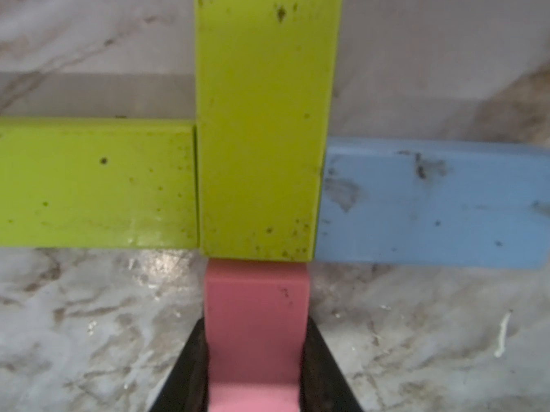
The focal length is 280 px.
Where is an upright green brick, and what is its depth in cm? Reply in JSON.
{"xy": [266, 115], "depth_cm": 6.0}
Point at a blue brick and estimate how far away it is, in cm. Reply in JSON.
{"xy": [443, 204], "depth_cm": 6.7}
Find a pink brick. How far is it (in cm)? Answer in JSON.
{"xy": [256, 298], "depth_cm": 7.3}
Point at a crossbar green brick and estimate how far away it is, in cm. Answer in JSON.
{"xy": [68, 183], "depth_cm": 6.5}
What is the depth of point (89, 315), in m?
0.095
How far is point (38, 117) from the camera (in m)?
0.075
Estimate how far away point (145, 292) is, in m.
0.092
